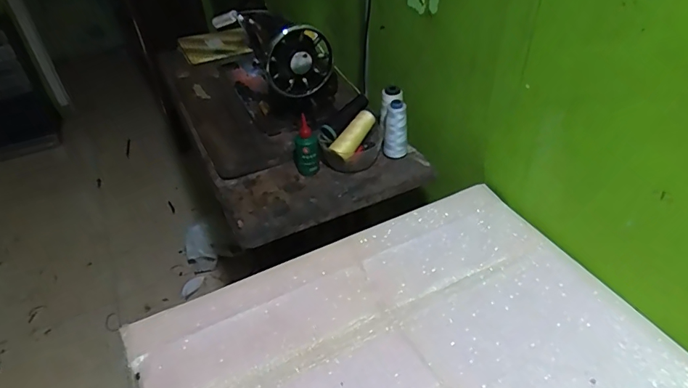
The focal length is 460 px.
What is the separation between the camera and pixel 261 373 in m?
0.57

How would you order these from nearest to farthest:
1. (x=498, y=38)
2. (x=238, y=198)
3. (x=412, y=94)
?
1. (x=498, y=38)
2. (x=238, y=198)
3. (x=412, y=94)

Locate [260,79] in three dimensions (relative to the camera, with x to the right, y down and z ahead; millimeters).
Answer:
(-202, -275, 1098)

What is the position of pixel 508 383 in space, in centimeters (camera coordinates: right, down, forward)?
(19.3, 22.2, 53.4)

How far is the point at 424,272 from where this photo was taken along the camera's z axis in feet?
2.16

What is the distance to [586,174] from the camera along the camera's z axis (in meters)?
0.60

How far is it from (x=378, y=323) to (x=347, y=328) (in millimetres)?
42

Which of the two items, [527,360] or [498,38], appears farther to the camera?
[498,38]

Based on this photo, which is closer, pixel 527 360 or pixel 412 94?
pixel 527 360

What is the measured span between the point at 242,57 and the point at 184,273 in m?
0.82

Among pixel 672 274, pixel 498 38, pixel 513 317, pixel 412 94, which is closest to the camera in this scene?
pixel 672 274

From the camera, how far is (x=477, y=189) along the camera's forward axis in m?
0.79

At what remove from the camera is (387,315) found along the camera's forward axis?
24.19 inches

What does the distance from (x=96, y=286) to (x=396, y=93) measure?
4.280 feet

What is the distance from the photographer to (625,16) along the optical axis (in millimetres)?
490

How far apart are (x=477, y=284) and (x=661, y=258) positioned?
21.9 cm

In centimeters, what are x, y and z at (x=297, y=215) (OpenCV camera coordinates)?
(-8.0, 3.7, 78.6)

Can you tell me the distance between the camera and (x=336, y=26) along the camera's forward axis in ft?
3.48

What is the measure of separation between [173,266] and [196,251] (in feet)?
0.49

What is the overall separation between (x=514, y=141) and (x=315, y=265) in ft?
1.19

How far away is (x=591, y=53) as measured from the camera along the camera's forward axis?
539 mm

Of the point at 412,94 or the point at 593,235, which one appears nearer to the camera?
the point at 593,235

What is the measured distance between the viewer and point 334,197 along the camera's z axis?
0.82 m
